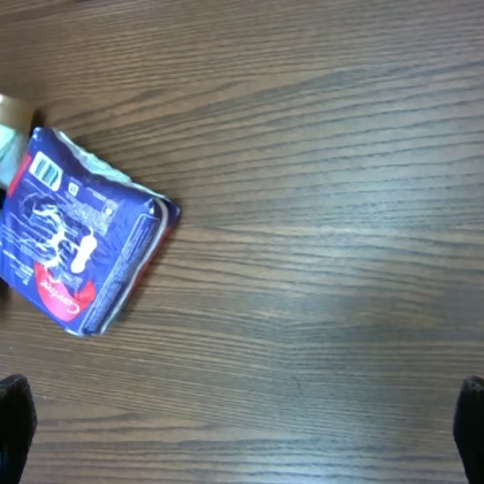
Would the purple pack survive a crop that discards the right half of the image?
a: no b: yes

b

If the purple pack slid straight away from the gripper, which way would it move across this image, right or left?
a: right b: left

b

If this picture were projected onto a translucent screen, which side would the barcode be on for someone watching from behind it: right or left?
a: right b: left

a

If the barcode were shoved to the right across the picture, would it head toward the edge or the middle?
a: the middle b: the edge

a

